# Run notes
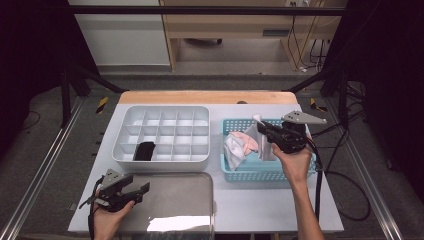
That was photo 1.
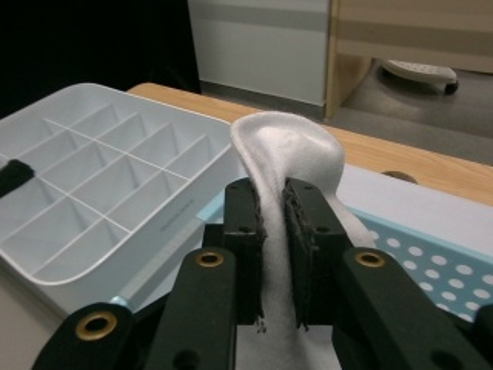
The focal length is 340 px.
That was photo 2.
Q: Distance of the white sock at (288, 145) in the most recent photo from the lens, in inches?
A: About 4.8 in
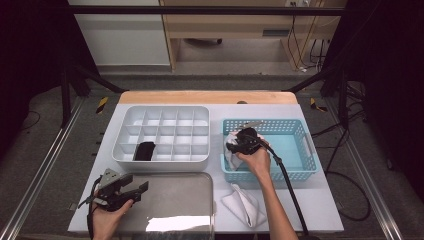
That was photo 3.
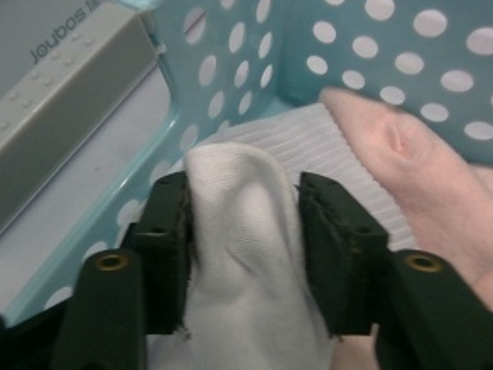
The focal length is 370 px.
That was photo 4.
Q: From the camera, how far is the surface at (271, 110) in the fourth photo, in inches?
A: About 6.3 in
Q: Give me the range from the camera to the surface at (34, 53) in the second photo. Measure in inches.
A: About 41.3 in
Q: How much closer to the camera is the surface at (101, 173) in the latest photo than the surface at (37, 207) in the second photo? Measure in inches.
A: 8.8 in
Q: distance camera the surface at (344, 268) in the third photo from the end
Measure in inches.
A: About 2.8 in
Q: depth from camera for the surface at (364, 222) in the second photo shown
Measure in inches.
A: About 9.7 in
